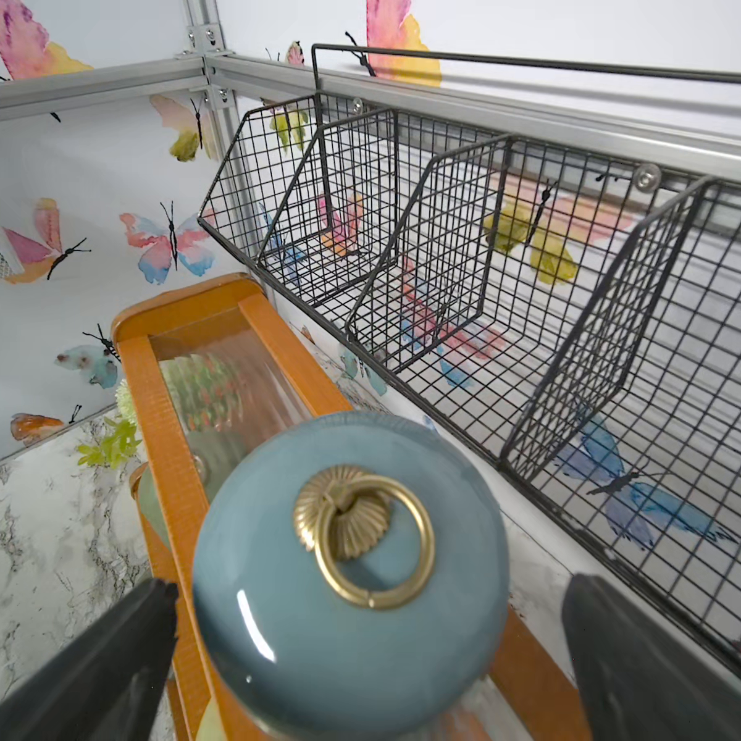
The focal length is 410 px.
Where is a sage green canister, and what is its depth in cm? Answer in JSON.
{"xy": [351, 634], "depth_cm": 8.0}
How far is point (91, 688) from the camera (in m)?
0.070
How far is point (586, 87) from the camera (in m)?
0.250
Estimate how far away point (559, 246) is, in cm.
30.2
